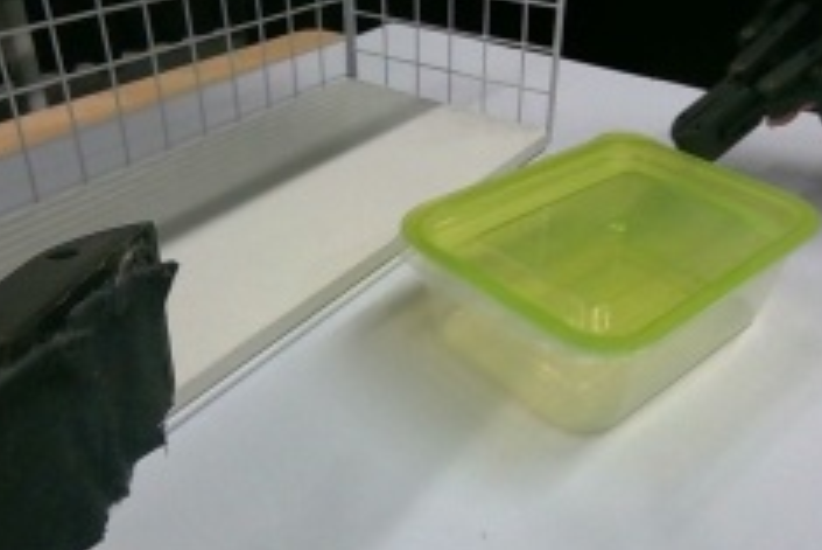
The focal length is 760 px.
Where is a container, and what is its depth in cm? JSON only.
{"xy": [610, 271], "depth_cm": 35.1}
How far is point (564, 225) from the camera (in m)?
0.35
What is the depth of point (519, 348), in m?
0.27
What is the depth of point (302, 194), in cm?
38.1
